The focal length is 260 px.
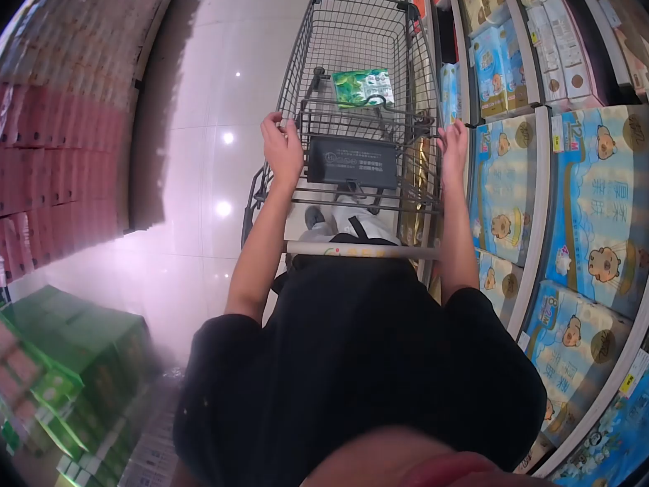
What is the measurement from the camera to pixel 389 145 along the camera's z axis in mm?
710

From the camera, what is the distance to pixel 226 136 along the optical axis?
3.49 m

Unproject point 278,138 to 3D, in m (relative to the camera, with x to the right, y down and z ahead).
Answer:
(-0.087, -0.195, 0.443)

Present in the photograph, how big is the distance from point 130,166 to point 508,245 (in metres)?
1.96

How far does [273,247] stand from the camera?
451 millimetres

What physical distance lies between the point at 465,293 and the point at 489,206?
501 millimetres

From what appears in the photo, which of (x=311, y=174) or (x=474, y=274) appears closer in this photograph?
(x=474, y=274)

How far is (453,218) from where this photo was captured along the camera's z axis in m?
0.44

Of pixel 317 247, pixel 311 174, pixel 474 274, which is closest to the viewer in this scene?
pixel 474 274

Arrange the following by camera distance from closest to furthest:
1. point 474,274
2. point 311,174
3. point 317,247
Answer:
point 474,274 < point 317,247 < point 311,174

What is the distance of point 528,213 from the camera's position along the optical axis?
510mm

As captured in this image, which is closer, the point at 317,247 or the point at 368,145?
the point at 317,247

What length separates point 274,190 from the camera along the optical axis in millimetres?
464

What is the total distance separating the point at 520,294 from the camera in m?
0.49

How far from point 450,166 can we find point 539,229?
0.926ft

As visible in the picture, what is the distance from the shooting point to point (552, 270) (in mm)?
439

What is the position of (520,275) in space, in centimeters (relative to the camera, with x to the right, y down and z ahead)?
(54.3, 9.0, 55.6)

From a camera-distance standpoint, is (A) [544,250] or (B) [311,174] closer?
(A) [544,250]

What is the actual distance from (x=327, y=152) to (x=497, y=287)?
0.66 metres

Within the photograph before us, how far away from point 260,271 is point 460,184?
415 millimetres

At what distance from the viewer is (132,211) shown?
4.233 feet

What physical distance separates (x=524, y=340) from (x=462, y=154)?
19.45 inches

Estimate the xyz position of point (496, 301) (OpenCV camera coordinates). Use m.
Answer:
(0.532, 0.183, 0.648)
